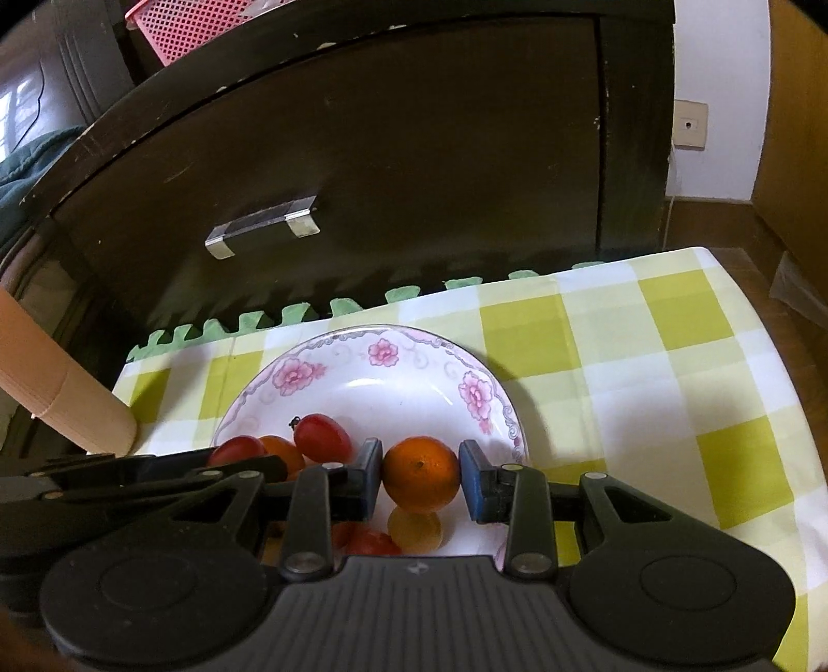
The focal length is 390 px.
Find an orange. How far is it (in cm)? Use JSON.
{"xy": [420, 470], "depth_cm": 13.4}
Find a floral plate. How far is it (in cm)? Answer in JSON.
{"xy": [389, 383], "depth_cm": 23.2}
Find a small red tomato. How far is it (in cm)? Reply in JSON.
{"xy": [320, 437], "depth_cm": 20.1}
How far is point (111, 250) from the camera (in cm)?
26.3
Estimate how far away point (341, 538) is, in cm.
16.7
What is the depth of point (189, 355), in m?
0.314
